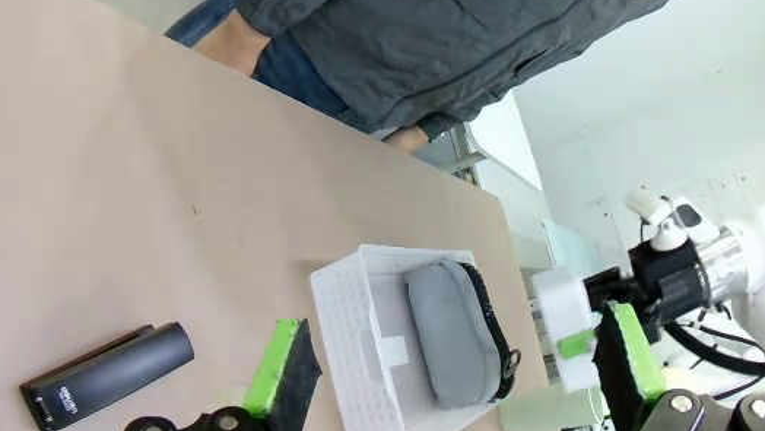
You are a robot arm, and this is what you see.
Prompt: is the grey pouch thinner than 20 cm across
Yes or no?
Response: Yes.

